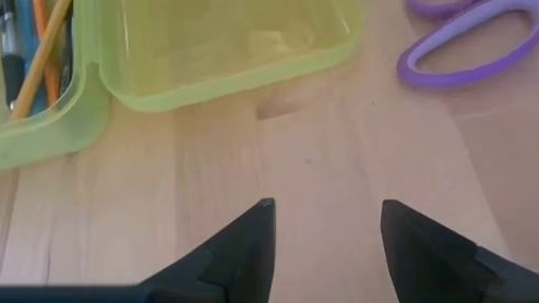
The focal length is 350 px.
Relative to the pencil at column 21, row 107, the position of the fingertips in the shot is lower.
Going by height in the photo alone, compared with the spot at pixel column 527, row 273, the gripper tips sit higher.
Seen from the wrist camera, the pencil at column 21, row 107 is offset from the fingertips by 17 centimetres to the left.
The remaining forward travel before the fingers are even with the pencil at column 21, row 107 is 10 centimetres.
